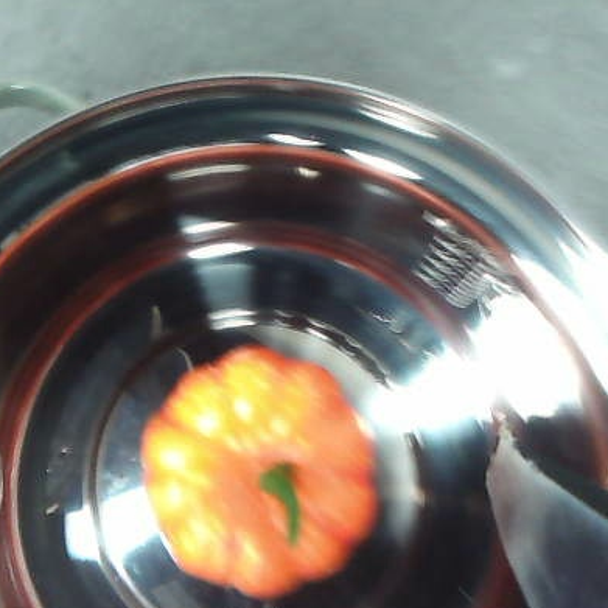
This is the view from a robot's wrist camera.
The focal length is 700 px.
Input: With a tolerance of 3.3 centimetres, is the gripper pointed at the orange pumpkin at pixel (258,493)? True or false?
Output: False
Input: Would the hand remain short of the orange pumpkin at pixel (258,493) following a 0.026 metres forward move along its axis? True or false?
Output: True
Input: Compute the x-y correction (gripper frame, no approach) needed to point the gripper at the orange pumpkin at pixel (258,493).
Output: 0.4 centimetres right and 5.3 centimetres down
